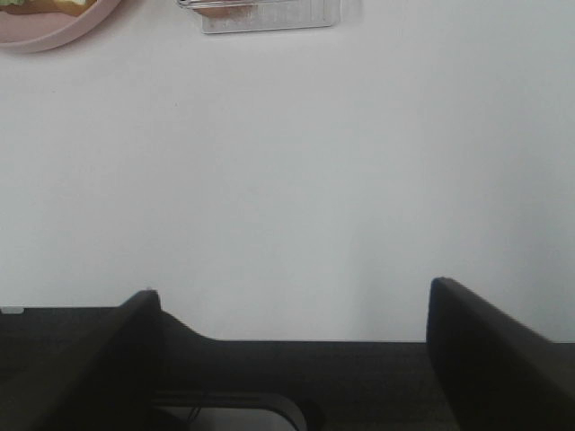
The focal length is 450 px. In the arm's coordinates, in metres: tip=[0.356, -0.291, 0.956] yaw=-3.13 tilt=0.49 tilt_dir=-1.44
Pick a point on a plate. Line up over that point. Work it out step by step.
Plate: pixel (37, 31)
Where the gripper would land: (298, 275)
Error right in the picture ≈ -0.234 m
Error up in the picture ≈ 0.213 m
Picture right, in the arm's axes = (cos(yaw), sin(yaw)) = (cos(-3.13), sin(-3.13)) = (-1.000, -0.012)
Picture up, in the arm's axes = (-sin(yaw), cos(yaw)) = (0.012, -1.000)
Move = error right · picture right + error up · picture up = -0.234 · (-1.000, -0.012) + 0.213 · (0.012, -1.000) = (0.237, -0.210) m
Goal = tip + move = (0.356, -0.291) + (0.237, -0.210) = (0.593, -0.501) m
Length of the move = √(0.237² + (-0.210)²) = 0.317 m
Lined up to begin with (within 0.02 m)? 0.317 ≥ 0.02, so no
